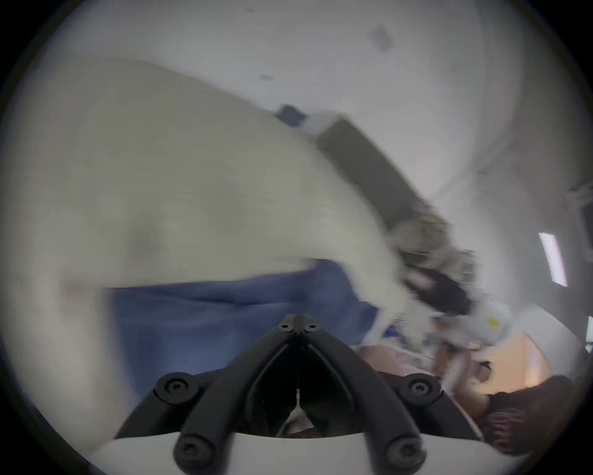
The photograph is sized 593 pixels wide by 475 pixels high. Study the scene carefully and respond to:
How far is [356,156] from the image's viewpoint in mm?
1010

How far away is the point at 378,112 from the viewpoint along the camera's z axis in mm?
1111

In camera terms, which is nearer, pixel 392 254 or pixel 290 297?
pixel 290 297

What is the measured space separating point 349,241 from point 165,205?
49.6 cm

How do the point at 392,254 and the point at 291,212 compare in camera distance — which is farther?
the point at 392,254

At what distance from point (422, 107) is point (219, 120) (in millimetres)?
1832

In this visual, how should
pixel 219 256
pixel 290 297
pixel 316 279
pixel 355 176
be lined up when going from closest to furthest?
pixel 219 256, pixel 290 297, pixel 316 279, pixel 355 176

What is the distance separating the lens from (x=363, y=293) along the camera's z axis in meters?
0.441

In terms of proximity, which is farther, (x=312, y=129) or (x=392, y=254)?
(x=312, y=129)

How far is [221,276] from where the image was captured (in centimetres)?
21.7

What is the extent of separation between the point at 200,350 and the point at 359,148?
1.211 m

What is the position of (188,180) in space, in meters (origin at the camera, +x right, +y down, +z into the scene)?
(-0.186, -0.100, 0.257)

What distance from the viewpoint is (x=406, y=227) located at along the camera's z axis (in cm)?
76.9

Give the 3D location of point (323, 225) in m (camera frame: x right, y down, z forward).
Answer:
(0.075, -0.035, 0.488)

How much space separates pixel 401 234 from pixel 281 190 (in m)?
0.653

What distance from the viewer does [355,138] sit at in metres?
1.020

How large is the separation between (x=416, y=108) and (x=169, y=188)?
1965 millimetres

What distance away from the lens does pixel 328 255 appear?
1.379ft

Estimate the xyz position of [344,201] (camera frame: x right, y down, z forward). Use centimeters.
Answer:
(20.7, -15.8, 73.1)

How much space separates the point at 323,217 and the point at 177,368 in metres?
0.484

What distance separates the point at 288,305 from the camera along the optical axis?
26.3 cm

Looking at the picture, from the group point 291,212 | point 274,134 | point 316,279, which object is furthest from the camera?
point 274,134
